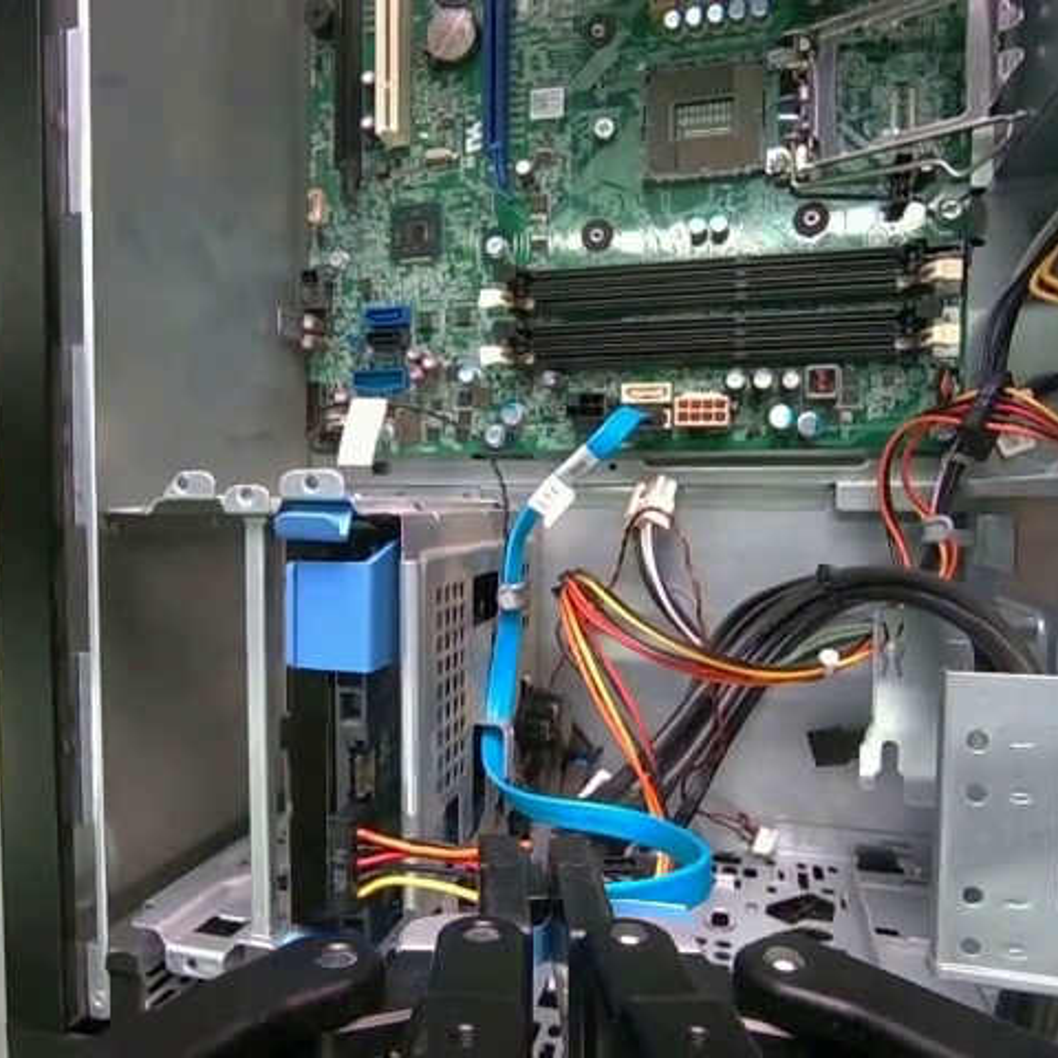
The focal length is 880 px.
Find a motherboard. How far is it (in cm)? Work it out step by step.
Location: (684, 210)
Edge pixels: (311, 229), (964, 229)
Span in pixels = 964 - 311 = 653 px
True span ~ 24.1 cm
Distance = focal length * true span / span in pixels = 880 * 24.1 / 653 = 32.5 cm
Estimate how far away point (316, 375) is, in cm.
36.0
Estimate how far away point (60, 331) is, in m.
0.213
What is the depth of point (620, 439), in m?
0.278
